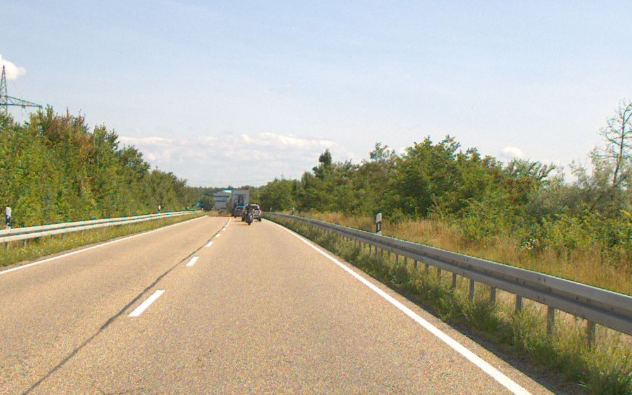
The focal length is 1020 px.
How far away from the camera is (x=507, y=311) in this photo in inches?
531

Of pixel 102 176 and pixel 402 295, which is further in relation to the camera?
pixel 102 176

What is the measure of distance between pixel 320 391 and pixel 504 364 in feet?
7.44

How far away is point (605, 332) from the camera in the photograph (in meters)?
9.60

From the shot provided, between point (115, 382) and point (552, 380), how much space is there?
3756 mm

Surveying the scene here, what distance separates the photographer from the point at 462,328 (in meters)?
12.5

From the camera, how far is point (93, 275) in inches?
841

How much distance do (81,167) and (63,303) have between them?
4173 centimetres

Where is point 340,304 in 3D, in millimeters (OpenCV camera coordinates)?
(368, 1550, 15499)

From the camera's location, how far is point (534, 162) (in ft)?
188

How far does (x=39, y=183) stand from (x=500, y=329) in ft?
123

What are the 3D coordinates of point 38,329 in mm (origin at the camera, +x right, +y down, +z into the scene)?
(-3350, 1519, 12246)

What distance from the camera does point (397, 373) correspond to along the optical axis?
9271 millimetres

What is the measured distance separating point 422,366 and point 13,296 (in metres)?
9.23

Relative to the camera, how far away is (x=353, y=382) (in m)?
8.83

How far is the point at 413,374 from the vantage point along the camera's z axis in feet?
30.1

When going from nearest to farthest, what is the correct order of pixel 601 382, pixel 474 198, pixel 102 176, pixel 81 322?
pixel 601 382
pixel 81 322
pixel 474 198
pixel 102 176

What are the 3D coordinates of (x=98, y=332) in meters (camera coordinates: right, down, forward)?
(-2.57, 1.52, 11.99)

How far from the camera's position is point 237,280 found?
19874 mm

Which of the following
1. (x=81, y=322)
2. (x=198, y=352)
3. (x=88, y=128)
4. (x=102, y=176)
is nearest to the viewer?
(x=198, y=352)

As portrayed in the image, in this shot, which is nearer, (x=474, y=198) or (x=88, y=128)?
(x=474, y=198)

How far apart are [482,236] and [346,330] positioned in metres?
22.7

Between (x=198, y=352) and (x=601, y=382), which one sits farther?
(x=198, y=352)
